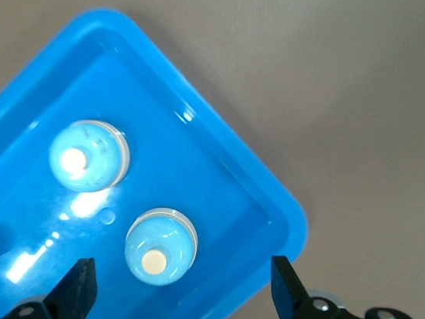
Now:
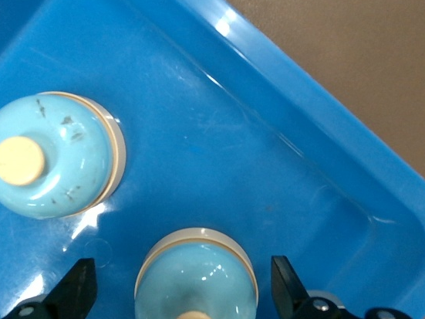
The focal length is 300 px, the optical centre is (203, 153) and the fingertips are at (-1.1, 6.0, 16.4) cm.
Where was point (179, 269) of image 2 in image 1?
[151, 228]
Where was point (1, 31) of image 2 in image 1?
[65, 81]
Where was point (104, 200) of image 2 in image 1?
[114, 185]
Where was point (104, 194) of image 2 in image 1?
[114, 182]
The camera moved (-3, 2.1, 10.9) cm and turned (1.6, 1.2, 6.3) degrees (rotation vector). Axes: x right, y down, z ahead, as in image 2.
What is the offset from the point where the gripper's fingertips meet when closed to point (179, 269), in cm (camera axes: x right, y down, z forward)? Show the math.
Same point in image 1: (151, 228)
Lens distortion: small
With the camera's turn undone = (151, 228) rotated by (-1.6, -1.2, -6.3) degrees = (153, 243)
Shift in x = 153 - 179 = -26 px
Pixels from centre = 153 - 203 = -50 px
Depth = (focal length × move right - pixels from centre × move ahead) / shift = (300 × (-3) - (-50) × 10.9) / (-26) = (-900 - (-545)) / (-26) = -355 / (-26) = 13.7 cm
Right of the camera = (x - centre x) × depth / focal length = (179 - 203) × 13.7 / 300 = -1.1 cm
Down from the camera = (y - centre y) × depth / focal length = (269 - 153) × 13.7 / 300 = 5.3 cm
From the fingertips = (right, down, depth) - fingertips = (-1.1, 5.3, 13.7) - (-1.1, 6.0, 16.4) = (0.0, -0.7, -2.7) cm
Between the fingers? maybe
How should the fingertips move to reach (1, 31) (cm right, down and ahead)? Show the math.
Same point in image 1: (65, 81)
Lens distortion: small
With the camera's turn undone = (65, 81) rotated by (-1.6, -1.2, -6.3) degrees = (51, 105)
Shift in y = 105 - 31 = 74 px
Pixels from centre = 105 - 153 = -48 px
Depth = (focal length × move down - pixels from centre × move ahead) / shift = (300 × 2.1 - (-48) × 10.9) / 74 = (630 - (-523.2)) / 74 = 1153.2 / 74 = 15.6 cm
Right of the camera = (x - centre x) × depth / focal length = (1 - 203) × 15.6 / 300 = -10.5 cm
Down from the camera = (y - centre y) × depth / focal length = (31 - 153) × 15.6 / 300 = -6.3 cm
From the fingertips = (right, down, depth) - fingertips = (-10.5, -6.3, 15.6) - (-1.1, 6.0, 16.4) = (-9.4, -12.3, -0.8) cm
Between the fingers? no
